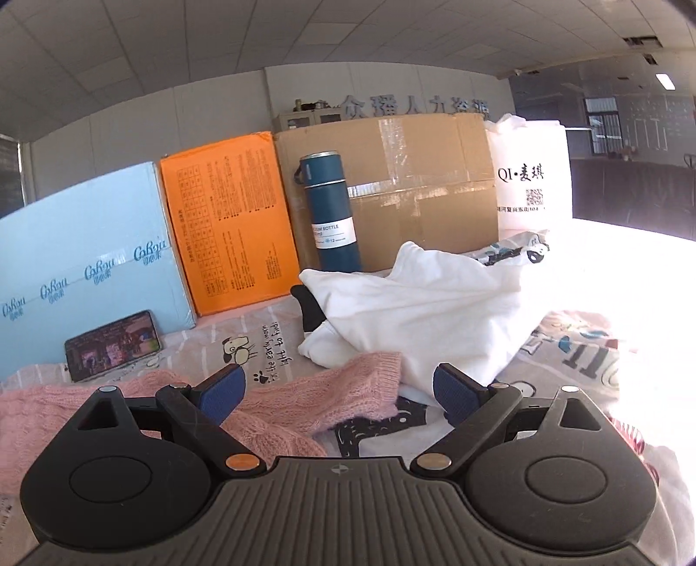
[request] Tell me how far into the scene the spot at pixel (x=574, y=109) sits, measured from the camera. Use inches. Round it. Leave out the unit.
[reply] 153
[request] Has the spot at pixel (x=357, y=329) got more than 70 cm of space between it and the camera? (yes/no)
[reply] No
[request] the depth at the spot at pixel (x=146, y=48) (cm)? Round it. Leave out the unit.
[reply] 196
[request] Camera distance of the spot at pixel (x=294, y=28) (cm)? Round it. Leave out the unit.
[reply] 246
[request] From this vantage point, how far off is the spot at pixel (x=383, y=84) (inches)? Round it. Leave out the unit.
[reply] 153
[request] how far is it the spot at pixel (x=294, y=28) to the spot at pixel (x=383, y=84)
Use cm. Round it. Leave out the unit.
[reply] 180
